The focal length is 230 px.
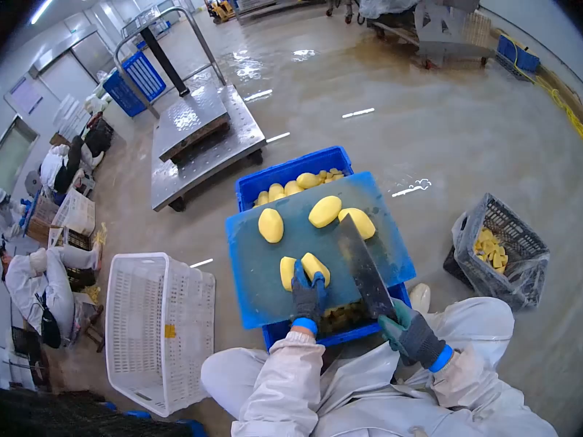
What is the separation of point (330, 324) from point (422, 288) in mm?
379

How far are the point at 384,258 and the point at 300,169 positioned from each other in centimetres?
43.6

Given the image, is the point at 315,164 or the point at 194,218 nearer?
the point at 315,164

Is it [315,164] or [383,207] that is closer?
[383,207]

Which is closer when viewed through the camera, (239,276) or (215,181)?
(239,276)

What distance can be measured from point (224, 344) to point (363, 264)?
81.9 centimetres

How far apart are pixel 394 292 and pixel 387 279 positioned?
4.9cm

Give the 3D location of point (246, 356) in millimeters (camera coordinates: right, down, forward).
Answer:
(-109, 322, 449)

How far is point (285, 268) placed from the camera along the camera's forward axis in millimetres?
553

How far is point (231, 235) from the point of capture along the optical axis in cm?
65.2

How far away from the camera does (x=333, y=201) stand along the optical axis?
1.955 feet

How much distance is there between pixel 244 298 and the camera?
0.580m

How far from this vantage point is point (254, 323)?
559 mm

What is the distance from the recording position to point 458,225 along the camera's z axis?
72.2 cm

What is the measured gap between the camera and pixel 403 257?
529mm

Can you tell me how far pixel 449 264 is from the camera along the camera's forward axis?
2.376 feet

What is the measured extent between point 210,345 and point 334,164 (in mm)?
936

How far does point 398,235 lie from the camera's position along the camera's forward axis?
0.558 meters

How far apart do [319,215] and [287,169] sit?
0.923ft

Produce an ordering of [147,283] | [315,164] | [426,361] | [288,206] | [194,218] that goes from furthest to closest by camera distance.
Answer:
1. [194,218]
2. [147,283]
3. [315,164]
4. [288,206]
5. [426,361]

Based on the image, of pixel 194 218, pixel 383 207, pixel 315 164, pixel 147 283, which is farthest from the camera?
pixel 194 218

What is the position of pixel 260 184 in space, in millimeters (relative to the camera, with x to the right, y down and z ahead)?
(-113, -125, 810)

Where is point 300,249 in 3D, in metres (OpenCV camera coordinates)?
(0.023, 0.082, 0.591)
